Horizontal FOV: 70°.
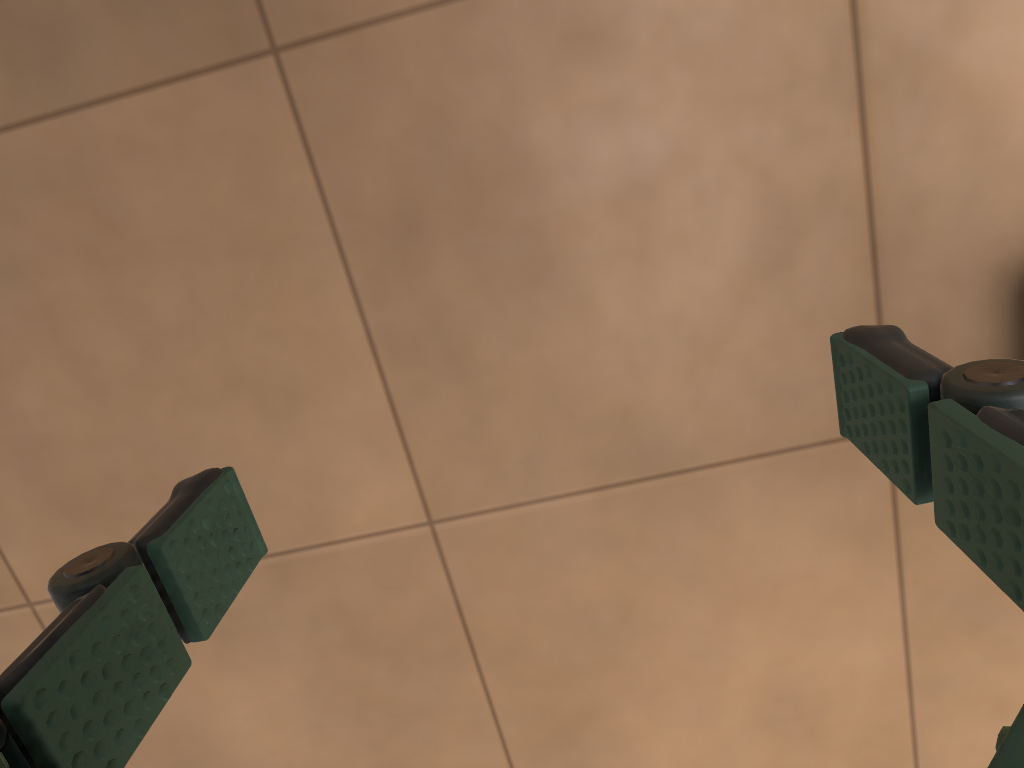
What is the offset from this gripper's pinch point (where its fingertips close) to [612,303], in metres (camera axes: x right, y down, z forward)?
(0.060, -0.066, 0.293)

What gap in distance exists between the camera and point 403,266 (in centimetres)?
45.9

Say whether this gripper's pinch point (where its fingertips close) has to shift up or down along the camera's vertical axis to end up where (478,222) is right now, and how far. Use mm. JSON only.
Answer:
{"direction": "up", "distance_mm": 114}

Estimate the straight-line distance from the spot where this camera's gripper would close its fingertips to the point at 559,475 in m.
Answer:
0.34

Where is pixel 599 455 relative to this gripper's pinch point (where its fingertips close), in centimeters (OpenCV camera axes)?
(5.6, 3.4, 33.1)

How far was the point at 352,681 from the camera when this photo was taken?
0.58 meters

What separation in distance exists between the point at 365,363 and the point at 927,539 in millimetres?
409

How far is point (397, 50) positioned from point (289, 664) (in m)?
0.45

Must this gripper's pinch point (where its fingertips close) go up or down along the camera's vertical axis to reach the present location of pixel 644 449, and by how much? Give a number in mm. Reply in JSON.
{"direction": "down", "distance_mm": 30}

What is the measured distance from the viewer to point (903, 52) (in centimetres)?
40.7

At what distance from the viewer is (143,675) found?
0.424ft

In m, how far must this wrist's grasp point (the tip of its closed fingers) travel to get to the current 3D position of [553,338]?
0.31

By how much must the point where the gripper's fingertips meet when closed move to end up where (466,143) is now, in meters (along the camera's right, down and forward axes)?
(-0.031, -0.157, 0.263)

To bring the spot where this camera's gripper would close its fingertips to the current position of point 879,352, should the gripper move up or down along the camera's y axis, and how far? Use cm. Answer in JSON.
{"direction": "up", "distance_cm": 2.1}

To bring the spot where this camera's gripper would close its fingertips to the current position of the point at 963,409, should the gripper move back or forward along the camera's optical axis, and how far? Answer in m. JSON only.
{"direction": "back", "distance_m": 0.055}

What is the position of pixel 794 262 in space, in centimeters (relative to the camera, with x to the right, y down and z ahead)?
(17.4, -7.5, 45.0)

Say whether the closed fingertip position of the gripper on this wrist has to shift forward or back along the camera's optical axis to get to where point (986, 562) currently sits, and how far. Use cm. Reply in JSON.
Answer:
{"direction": "back", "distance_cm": 5.7}

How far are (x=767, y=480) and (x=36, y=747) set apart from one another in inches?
18.31

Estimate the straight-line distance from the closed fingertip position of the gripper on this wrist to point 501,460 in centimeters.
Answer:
33.7

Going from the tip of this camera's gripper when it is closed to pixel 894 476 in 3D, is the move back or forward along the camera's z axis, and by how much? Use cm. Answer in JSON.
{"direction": "back", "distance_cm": 2.9}
